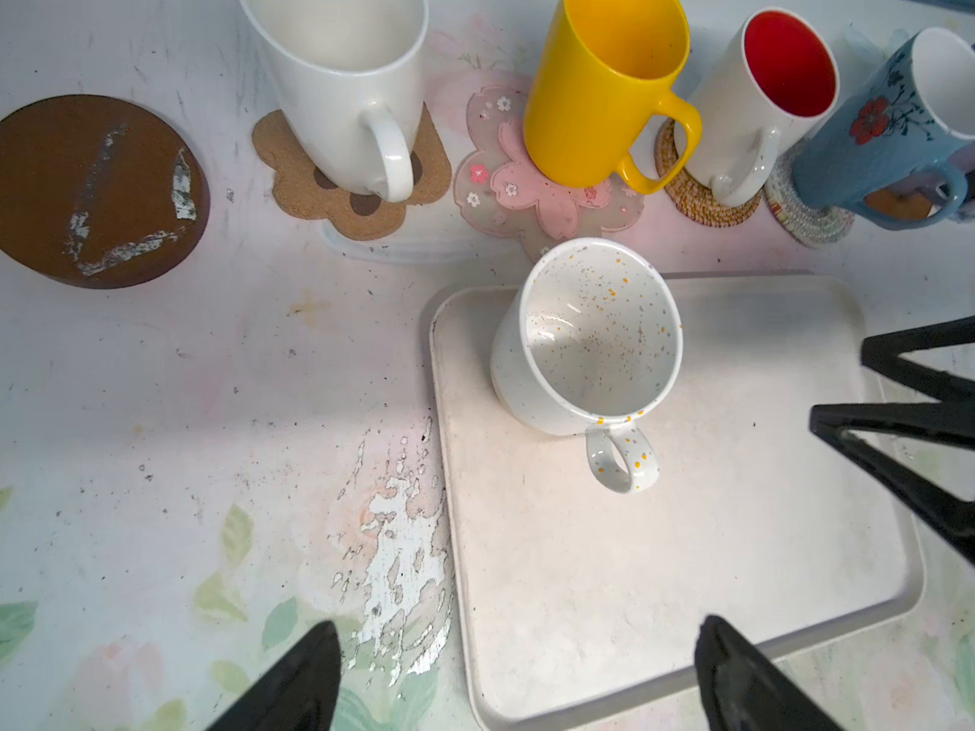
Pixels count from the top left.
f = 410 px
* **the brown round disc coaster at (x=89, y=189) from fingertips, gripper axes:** 9.6 in to the left / 3.1 in up / 7.6 in forward
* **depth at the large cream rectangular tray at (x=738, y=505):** 12.4 in
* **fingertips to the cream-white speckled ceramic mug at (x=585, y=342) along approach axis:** 8.5 in
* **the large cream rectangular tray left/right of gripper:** right
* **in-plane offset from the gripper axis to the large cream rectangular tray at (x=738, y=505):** 6.6 in to the right / 5.1 in down
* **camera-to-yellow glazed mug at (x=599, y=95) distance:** 9.6 in
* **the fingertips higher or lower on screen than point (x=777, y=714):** higher
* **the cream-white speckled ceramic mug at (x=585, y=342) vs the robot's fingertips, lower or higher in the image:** higher
